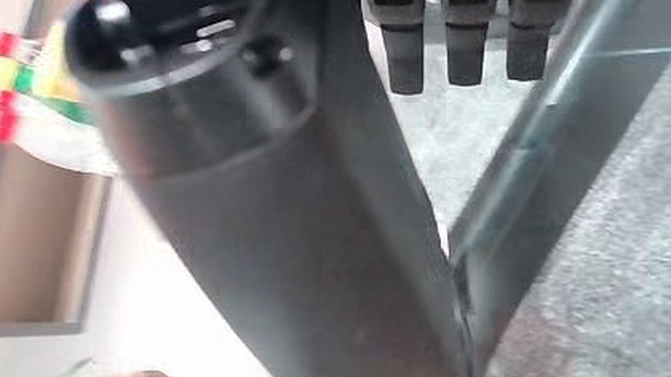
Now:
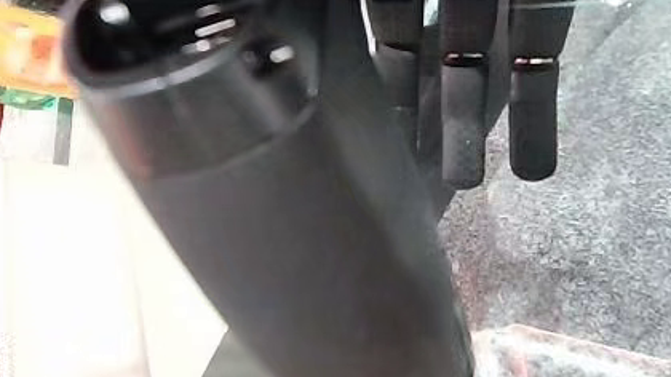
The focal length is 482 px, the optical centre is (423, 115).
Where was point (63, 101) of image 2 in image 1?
hidden
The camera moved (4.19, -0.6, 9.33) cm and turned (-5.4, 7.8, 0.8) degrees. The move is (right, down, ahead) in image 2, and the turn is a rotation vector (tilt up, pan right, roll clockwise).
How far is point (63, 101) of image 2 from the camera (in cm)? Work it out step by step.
In image 1: hidden, so can't triangulate
Depth ≈ 50.0 cm
